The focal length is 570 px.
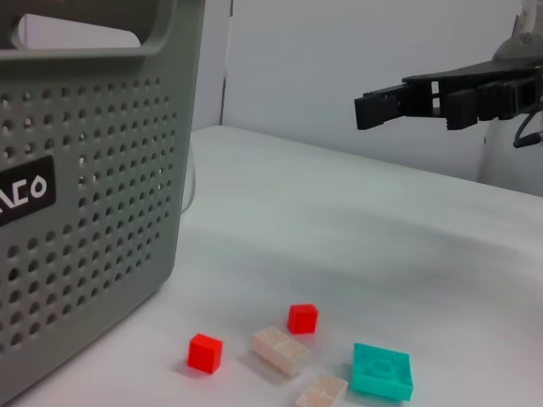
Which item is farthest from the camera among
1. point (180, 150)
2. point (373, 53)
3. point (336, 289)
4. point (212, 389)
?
point (373, 53)

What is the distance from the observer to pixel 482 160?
0.813 meters

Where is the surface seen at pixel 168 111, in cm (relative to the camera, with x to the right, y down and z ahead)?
(-5.7, -5.1, 32.0)

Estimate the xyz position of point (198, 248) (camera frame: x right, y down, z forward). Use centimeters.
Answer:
(-5.8, 3.6, 45.2)

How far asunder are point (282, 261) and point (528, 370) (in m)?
0.188

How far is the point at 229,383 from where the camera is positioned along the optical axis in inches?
11.79

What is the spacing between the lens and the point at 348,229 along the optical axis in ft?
1.776

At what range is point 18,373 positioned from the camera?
0.826ft

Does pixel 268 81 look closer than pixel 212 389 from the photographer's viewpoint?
No

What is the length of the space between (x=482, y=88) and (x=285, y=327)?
0.186 meters

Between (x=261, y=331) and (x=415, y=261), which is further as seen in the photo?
(x=415, y=261)

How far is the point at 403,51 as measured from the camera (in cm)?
80.7

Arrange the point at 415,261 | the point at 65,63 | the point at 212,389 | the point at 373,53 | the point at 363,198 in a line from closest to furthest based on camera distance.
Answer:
the point at 65,63 → the point at 212,389 → the point at 415,261 → the point at 363,198 → the point at 373,53

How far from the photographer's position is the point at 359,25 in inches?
32.14

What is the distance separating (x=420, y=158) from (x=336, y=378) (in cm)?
59.4

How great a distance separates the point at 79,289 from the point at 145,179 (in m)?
0.070

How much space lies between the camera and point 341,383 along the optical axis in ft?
0.955

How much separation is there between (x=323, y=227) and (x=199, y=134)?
35.2 centimetres

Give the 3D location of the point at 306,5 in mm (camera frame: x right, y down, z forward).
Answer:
(50, -286, 832)

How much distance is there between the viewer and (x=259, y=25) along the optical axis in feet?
2.822

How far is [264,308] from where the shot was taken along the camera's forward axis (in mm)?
379

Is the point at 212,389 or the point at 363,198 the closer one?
the point at 212,389

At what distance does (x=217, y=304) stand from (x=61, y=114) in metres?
0.178
